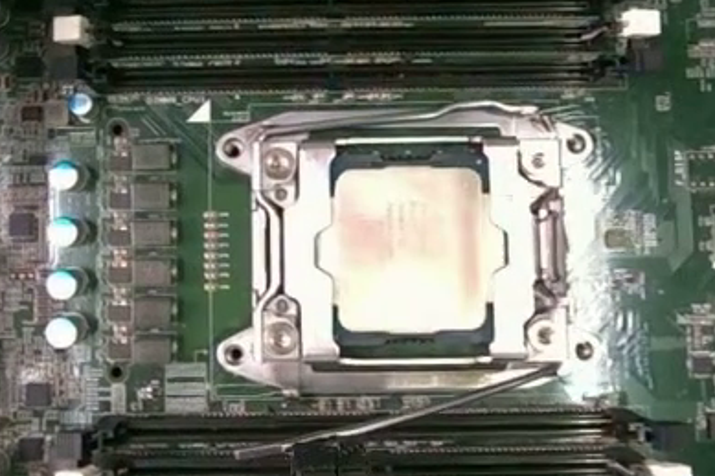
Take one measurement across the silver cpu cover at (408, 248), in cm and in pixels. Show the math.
Physical size ≈ 8.2 cm
Edge pixels: (254, 248), (565, 248)
Size in pixels = 565 − 254 = 311 px
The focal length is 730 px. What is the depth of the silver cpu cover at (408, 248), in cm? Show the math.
Depth = focal length × physical size / size in pixels = 730 × 8.2 / 311 = 19.2 cm
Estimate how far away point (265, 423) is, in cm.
19.1
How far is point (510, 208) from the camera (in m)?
0.192
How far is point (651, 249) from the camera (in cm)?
19.8
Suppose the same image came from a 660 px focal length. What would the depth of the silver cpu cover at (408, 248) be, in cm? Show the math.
Depth = focal length × physical size / size in pixels = 660 × 8.2 / 311 = 17.4 cm
